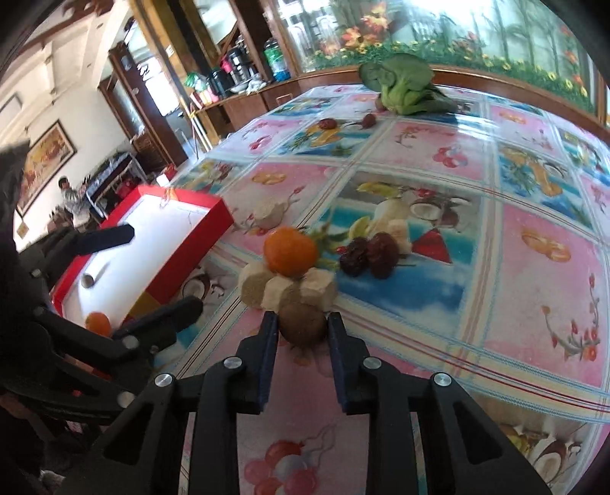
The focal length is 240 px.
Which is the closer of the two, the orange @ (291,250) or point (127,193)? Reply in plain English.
I'd say the orange @ (291,250).
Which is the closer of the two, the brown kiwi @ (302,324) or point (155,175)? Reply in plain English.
I'd say the brown kiwi @ (302,324).
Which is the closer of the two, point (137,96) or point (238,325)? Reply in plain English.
I'd say point (238,325).
